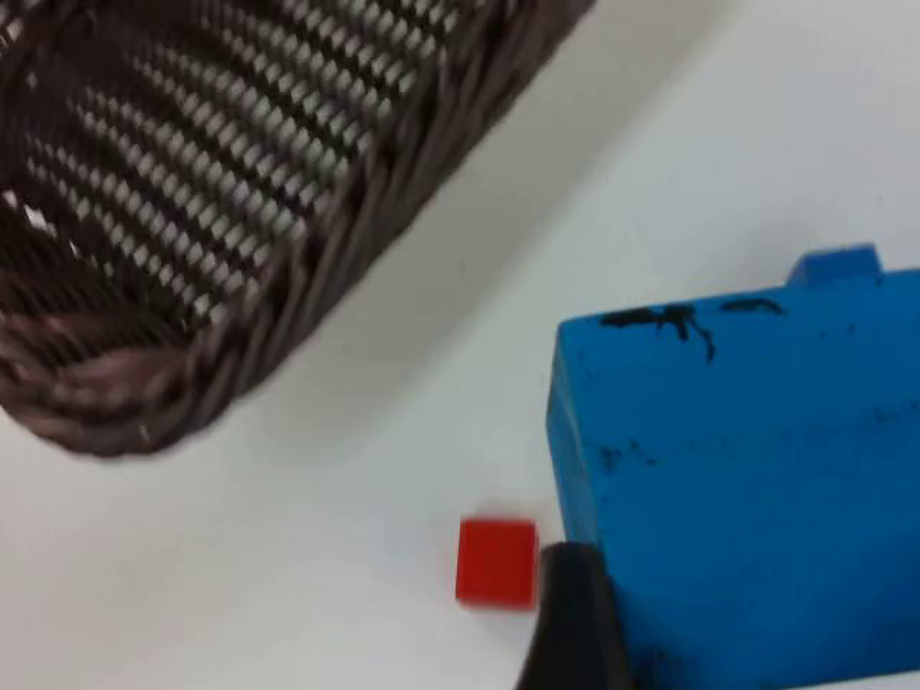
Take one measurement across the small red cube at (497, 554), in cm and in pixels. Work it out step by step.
Actual size ≈ 3.2 cm
Endpoints: (495, 607), (500, 519)
Size in pixels = √((500 − 495)² + (607 − 519)²) = 88 px
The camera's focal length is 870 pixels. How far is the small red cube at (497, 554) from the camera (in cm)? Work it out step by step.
Distance = focal length × actual size ÷ size in pixels = 870 × 3.2 ÷ 88 = 31.6 cm
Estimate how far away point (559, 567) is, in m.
0.106
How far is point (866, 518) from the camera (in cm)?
10.6
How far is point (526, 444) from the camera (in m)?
0.369
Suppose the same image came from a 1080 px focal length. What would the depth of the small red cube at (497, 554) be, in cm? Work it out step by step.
Distance = focal length × actual size ÷ size in pixels = 1080 × 3.2 ÷ 88 = 39.3 cm
